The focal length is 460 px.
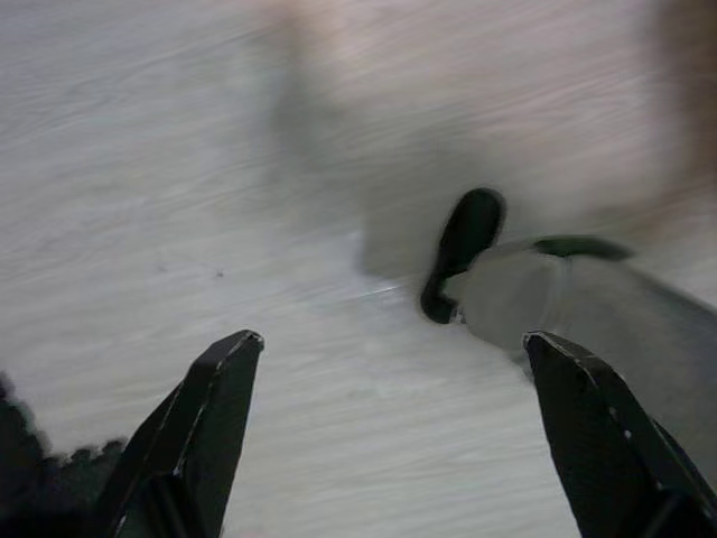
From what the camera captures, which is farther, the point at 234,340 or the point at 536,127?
the point at 536,127

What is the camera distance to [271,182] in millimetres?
642

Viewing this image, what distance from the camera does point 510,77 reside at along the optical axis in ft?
1.914

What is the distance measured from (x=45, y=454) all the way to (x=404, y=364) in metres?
0.608

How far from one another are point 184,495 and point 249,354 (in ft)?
0.121

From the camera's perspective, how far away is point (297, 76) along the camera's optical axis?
60.9cm

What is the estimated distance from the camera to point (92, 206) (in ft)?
2.163

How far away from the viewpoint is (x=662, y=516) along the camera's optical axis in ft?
0.217

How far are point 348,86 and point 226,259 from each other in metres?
0.297

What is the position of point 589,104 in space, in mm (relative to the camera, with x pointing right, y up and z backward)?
(303, 213, -586)

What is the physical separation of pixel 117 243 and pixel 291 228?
25.9 cm

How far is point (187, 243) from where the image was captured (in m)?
0.661

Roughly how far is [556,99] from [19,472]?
3.260 feet

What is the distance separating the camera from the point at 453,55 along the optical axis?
585mm

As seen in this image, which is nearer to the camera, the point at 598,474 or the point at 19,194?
the point at 598,474

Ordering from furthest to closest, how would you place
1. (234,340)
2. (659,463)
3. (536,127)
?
(536,127), (234,340), (659,463)

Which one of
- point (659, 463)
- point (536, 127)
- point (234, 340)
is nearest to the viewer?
point (659, 463)

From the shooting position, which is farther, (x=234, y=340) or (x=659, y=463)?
(x=234, y=340)

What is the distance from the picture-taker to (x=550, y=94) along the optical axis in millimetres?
584

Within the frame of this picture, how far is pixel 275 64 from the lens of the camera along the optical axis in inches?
24.03

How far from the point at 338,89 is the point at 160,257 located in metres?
0.350

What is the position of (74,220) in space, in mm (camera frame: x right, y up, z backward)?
(-413, 71, -663)

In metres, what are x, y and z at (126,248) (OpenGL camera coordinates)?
(-0.338, 0.030, -0.665)
